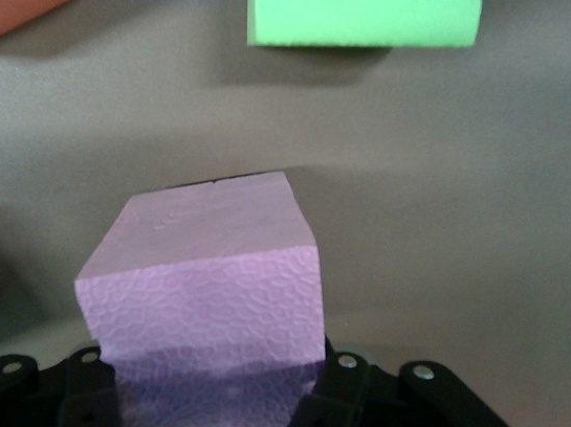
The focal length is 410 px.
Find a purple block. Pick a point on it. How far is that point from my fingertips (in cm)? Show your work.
Where the fingertips would meet: pixel (227, 333), depth: about 16.4 cm
Purple block: pixel (199, 288), depth: about 9.6 cm
Forward = object depth - fingertip depth = 9.6 - 16.4 = -6.8 cm
Right of the fingertips: about -0.2 cm
Down from the fingertips: about -3.7 cm
Distance = sqrt(forward^2 + right^2 + down^2) = sqrt((-6.8)^2 + (-0.2)^2 + (-3.7)^2) = 7.7 cm
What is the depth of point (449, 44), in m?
0.105
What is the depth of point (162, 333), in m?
0.100
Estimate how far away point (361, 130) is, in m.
0.171
